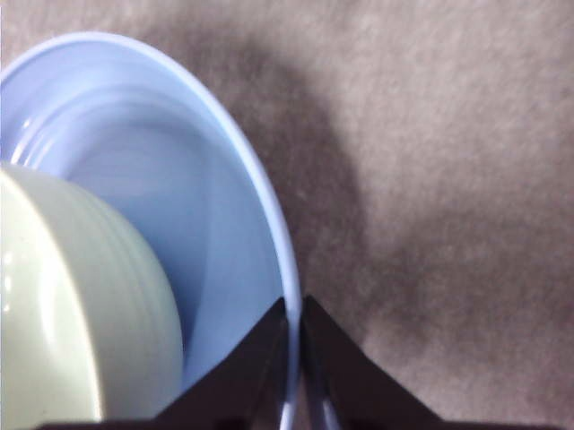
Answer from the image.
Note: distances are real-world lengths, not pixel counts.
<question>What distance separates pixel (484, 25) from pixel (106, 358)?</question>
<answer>131 mm</answer>
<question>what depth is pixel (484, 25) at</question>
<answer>113 mm</answer>
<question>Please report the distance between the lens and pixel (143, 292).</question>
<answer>112 mm</answer>
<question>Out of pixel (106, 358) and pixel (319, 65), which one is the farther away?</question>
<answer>pixel (319, 65)</answer>
